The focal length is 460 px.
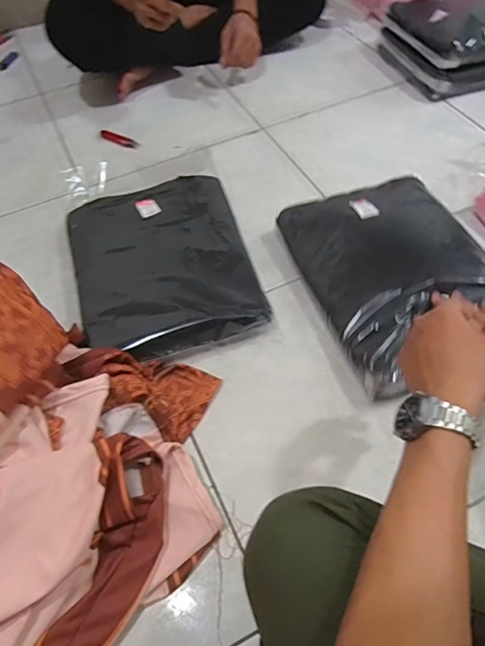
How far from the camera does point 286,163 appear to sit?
903 mm

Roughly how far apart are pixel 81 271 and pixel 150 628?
488mm

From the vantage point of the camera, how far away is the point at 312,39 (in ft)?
4.027

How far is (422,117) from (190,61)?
0.568 metres

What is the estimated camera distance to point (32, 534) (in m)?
0.447

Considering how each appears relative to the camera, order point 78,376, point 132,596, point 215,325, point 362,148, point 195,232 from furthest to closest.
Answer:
1. point 362,148
2. point 195,232
3. point 215,325
4. point 78,376
5. point 132,596

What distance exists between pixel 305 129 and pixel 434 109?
287 mm

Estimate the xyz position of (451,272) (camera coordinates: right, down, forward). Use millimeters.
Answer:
(303, -74, 668)

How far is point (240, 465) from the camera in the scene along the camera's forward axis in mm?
577

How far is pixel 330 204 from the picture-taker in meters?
0.757

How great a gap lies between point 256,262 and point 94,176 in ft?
1.256

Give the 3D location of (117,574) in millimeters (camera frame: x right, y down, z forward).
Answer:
(-133, 268, 491)

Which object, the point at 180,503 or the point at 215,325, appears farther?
the point at 215,325

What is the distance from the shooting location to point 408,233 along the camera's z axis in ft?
2.342

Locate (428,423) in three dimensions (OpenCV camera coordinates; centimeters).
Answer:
(14.6, 7.9, 36.2)

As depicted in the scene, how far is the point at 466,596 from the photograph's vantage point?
0.994 ft

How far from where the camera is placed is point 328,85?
3.469 ft

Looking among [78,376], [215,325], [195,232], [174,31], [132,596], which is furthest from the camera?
[174,31]

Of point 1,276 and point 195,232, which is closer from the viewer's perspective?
point 1,276

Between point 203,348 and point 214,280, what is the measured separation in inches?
4.15

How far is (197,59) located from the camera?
112.7cm

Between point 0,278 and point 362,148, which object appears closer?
point 0,278

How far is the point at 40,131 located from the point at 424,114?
828 millimetres
